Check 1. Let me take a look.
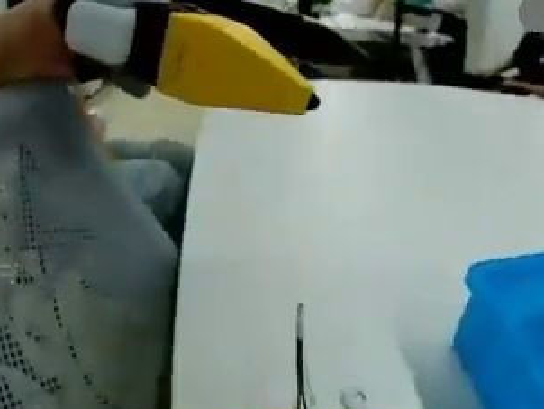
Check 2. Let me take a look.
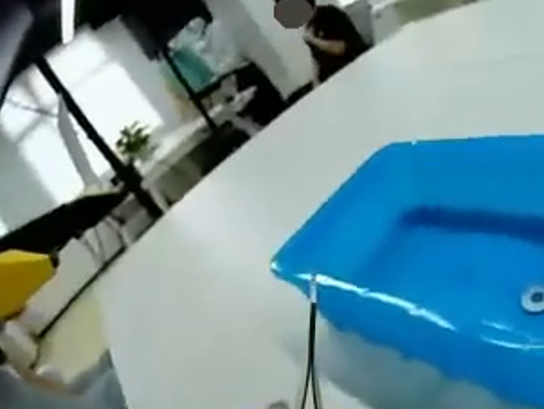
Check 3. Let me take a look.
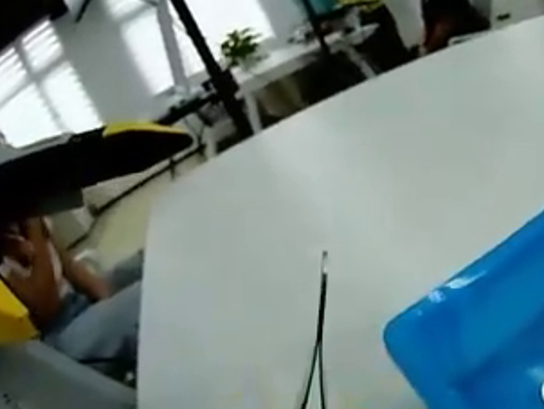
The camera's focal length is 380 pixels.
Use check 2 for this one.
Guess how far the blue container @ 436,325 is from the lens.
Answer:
Roughly 11.9 centimetres.
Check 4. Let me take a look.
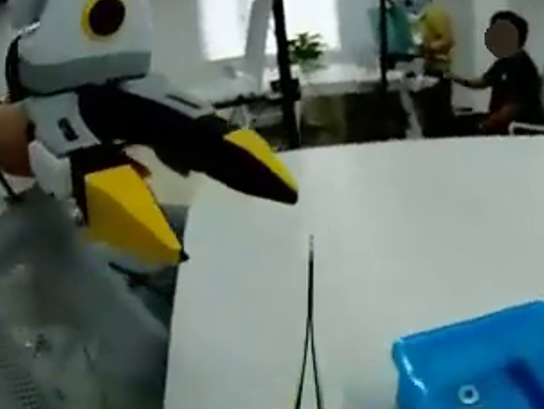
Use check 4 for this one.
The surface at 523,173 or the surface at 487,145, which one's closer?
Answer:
The surface at 523,173.
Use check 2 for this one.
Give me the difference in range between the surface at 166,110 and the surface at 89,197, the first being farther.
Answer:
Roughly 396.4 centimetres.
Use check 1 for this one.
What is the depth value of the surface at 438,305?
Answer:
Roughly 21.5 centimetres.
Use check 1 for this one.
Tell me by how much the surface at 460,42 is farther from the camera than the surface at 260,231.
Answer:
Roughly 177.1 centimetres.
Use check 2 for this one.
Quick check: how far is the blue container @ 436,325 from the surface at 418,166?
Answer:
Roughly 13.8 centimetres.
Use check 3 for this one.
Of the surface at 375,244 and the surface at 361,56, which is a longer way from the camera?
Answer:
The surface at 361,56.
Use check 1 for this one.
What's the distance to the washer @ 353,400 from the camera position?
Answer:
Roughly 16.3 centimetres.
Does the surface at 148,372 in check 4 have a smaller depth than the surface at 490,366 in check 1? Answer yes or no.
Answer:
No.
